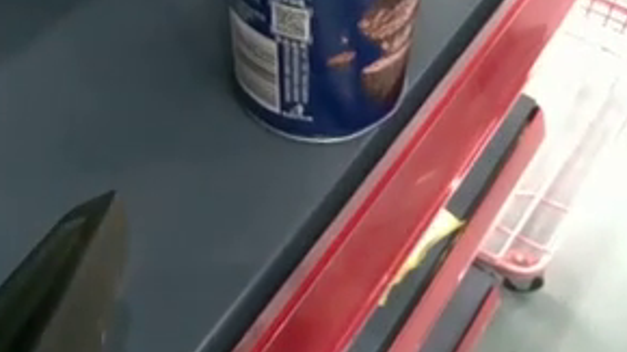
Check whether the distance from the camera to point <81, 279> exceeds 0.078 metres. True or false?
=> True
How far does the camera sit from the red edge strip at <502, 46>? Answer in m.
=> Around 0.308 metres.
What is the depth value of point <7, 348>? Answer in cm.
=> That's 9.2 centimetres.
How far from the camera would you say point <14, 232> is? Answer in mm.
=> Roughly 240 millimetres.
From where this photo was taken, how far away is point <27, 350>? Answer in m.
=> Its depth is about 0.091 metres.
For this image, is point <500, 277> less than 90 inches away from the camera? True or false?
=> True
